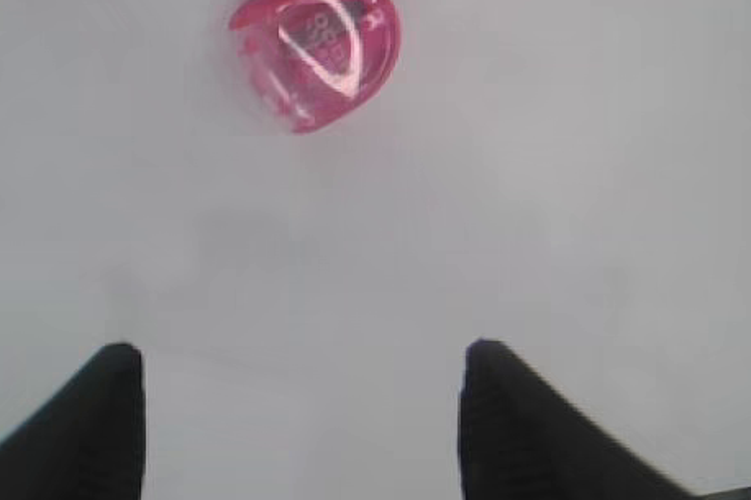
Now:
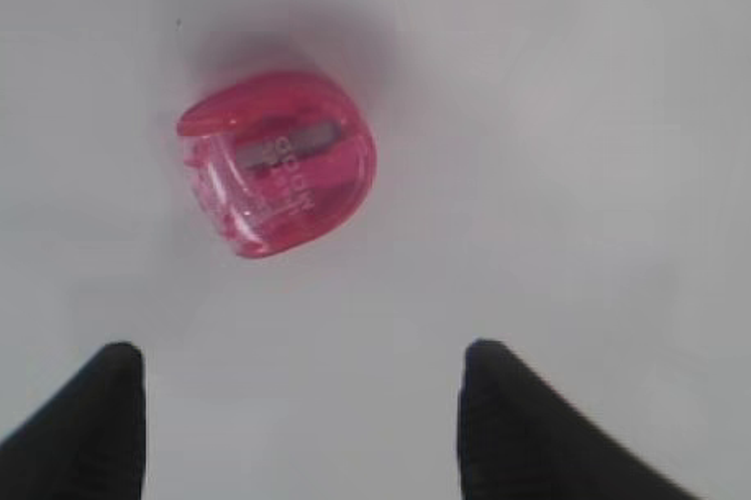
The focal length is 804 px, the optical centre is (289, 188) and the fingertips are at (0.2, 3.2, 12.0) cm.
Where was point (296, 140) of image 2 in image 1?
[333, 18]
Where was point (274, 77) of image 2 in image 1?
out of view
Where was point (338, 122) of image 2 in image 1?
[366, 0]
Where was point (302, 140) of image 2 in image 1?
[338, 18]
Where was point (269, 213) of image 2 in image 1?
[314, 89]
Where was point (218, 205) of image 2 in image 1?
[271, 87]
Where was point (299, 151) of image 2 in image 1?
[336, 27]
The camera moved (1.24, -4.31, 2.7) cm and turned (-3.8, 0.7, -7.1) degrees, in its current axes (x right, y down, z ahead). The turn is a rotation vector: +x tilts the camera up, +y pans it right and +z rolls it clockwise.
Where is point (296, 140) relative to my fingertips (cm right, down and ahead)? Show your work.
Match in image 1: (333, 18)
Lens distortion: small
Without the rotation = (333, 18) rotated by (3.8, -0.7, 7.1) degrees = (348, -32)
Disparity in y = -32 - 140 = -172 px
Pixels from centre = -32 - 188 = -220 px
Depth = (focal length × move down - pixels from centre × move ahead) / disparity = (804 × (-4.31) - (-220) × 2.7) / (-172) = (-3465.24 - (-594)) / (-172) = -2871.24 / (-172) = 16.7 cm
Right of the camera = (x - centre x) × depth / focal length = (296 - 289) × 16.7 / 804 = 0.1 cm
Down from the camera = (y - centre y) × depth / focal length = (140 - 188) × 16.7 / 804 = -1.0 cm
Offset = (right, down, depth) - fingertips = (0.1, -1.0, 16.7) - (0.2, 3.2, 12.0) = (-0.1, -4.2, 4.7) cm
Between the fingers? no
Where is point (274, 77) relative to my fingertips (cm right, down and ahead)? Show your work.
Match in image 1: out of view, so can't triangulate
Estimated depth ≈ 17.0 cm
Right of the camera = (x - centre x) × depth / focal length = (274 - 289) × 17.0 / 804 = -0.3 cm
Down from the camera = (y - centre y) × depth / focal length = (77 - 188) × 17.0 / 804 = -2.3 cm
Offset = (right, down, depth) - fingertips = (-0.3, -2.3, 17.0) - (0.2, 3.2, 12.0) = (-0.5, -5.5, 5.0) cm
Between the fingers? no
